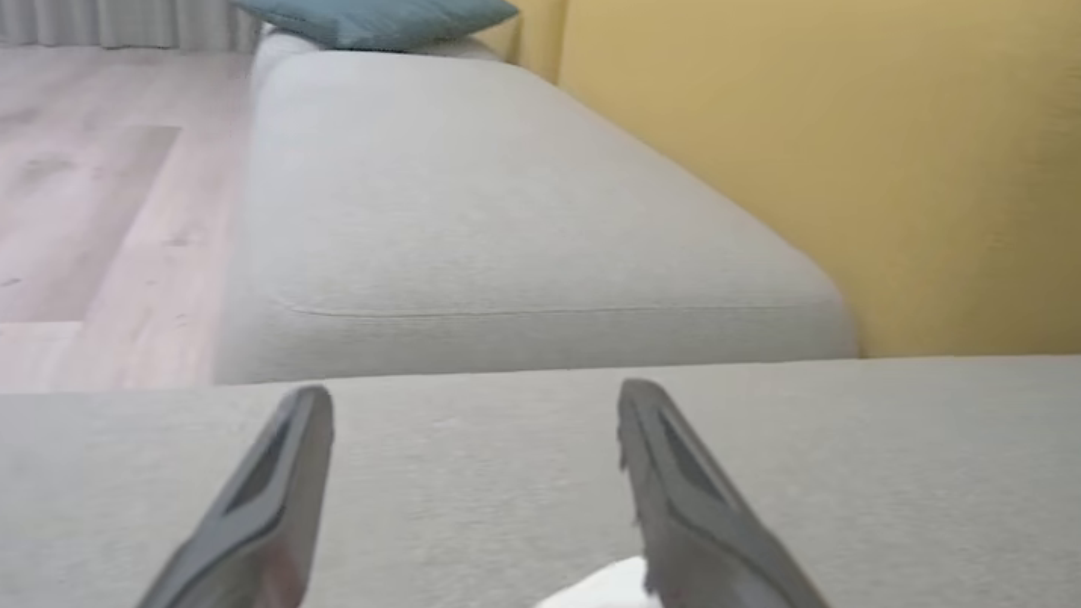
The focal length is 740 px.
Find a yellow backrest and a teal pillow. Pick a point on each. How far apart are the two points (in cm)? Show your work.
Yellow backrest: at (984, 85), depth ≈ 59.0 cm
Teal pillow: at (392, 9), depth ≈ 153.6 cm
Difference across the image ≈ 75.9 cm
Depth difference = 153.6 − 59.0 = 94.6 cm
Straight-line distance = √(difference across the image² + depth difference²) = √(75.9² + 94.6²) = 121.3 cm
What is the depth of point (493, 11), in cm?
166.8
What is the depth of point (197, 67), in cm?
300.6
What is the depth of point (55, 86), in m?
2.523
